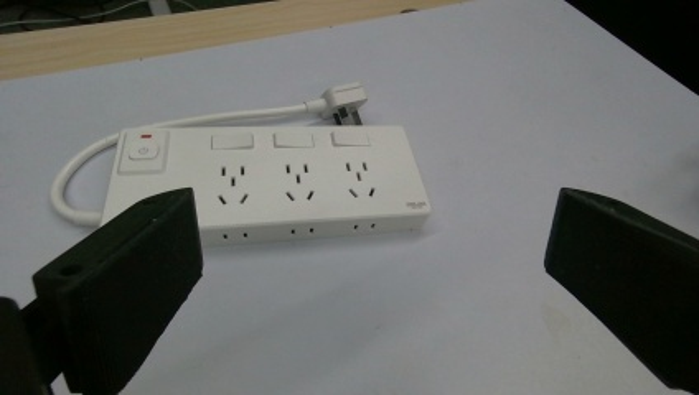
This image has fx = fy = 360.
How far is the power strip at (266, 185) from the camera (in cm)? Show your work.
Real span ≈ 20.9 cm
Edge pixels: (109, 185), (422, 185)
Span in pixels = 422 - 109 = 313 px
Distance from the camera = focal length * real span / span in pixels = 360 * 20.9 / 313 = 24.0 cm
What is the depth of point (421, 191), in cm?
26.2
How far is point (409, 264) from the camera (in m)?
0.256
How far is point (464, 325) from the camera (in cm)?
23.8
